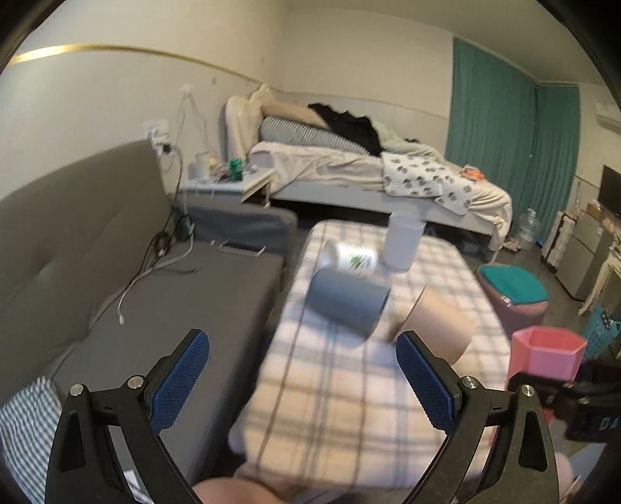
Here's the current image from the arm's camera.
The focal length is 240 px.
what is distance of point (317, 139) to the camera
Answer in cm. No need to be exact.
150 centimeters from the camera.

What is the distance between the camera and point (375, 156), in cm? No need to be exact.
Its depth is about 145 centimeters.

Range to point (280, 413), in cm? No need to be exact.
Looks like 21 centimeters.

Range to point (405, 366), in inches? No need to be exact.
The depth is 4 inches.

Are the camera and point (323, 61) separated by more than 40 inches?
yes

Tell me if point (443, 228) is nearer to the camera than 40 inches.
no

